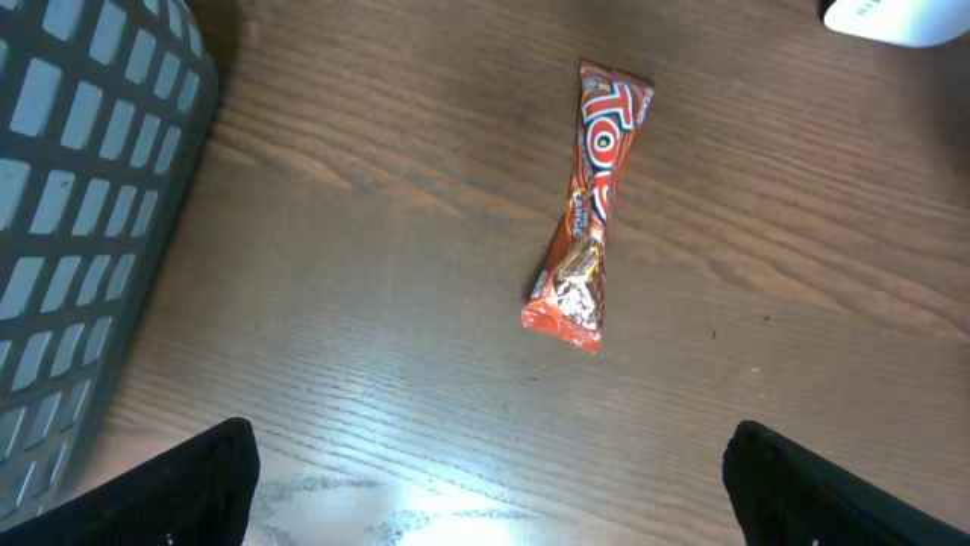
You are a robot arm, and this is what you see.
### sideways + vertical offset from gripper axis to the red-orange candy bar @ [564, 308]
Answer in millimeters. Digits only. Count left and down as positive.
-47, 80

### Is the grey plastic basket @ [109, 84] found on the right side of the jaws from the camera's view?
No

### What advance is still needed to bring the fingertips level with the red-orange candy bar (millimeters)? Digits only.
192

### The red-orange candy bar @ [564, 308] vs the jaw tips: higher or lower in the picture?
Higher

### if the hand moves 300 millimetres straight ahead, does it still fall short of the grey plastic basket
No

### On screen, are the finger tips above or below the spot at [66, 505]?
Above

